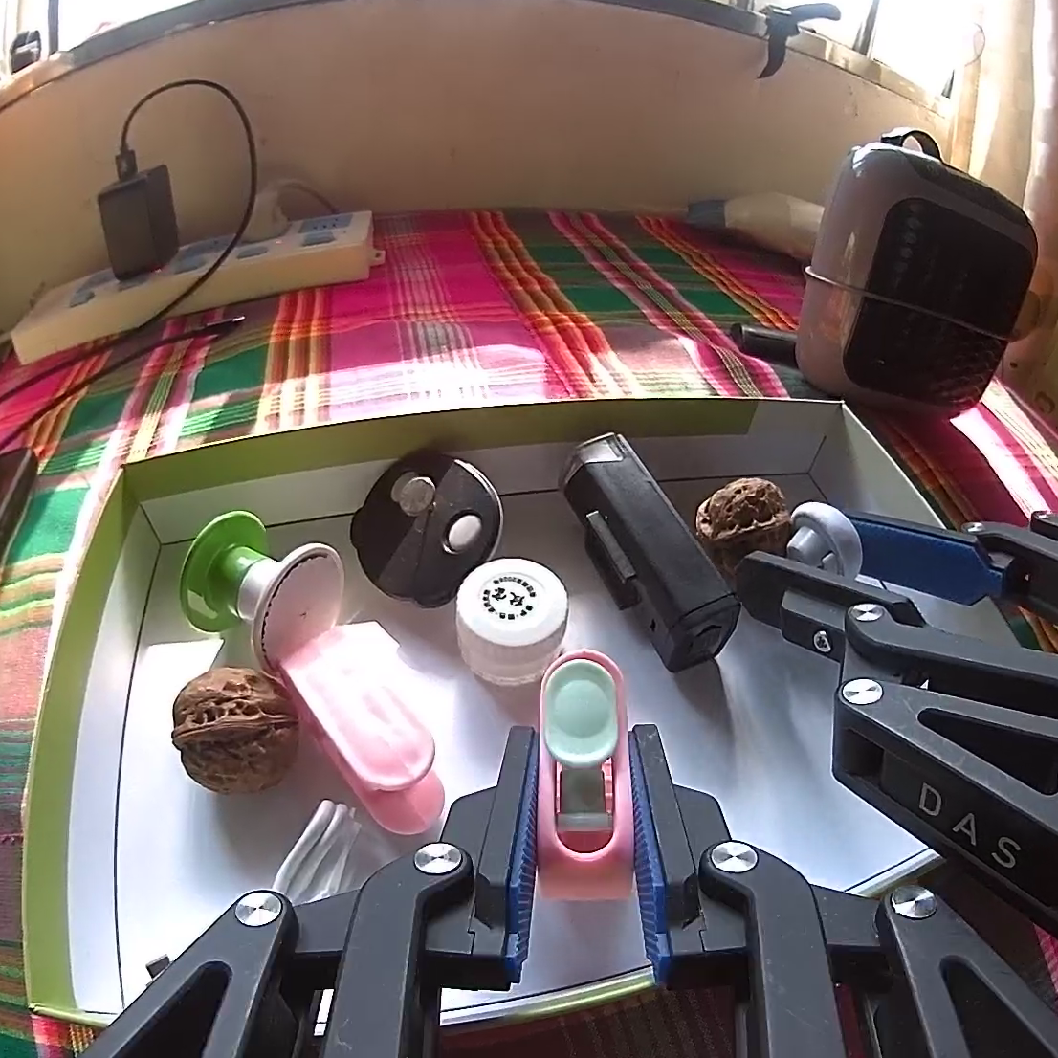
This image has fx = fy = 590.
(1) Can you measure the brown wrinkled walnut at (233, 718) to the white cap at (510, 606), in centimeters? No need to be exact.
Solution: 7 cm
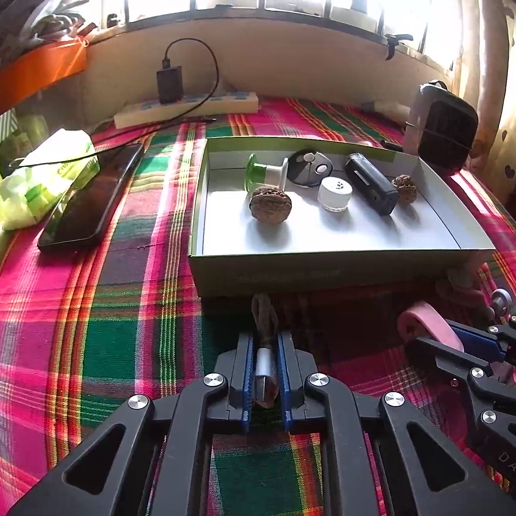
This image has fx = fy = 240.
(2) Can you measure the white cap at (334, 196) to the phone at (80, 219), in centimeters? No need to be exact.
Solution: 22 cm
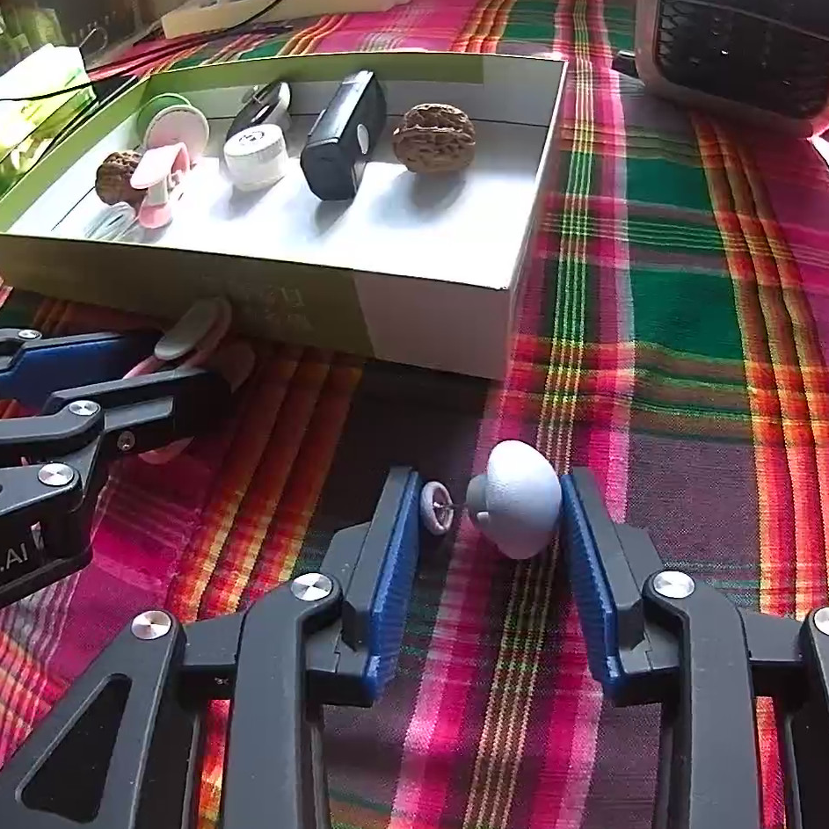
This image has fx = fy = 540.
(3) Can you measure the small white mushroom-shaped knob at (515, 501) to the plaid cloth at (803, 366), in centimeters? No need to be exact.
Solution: 11 cm
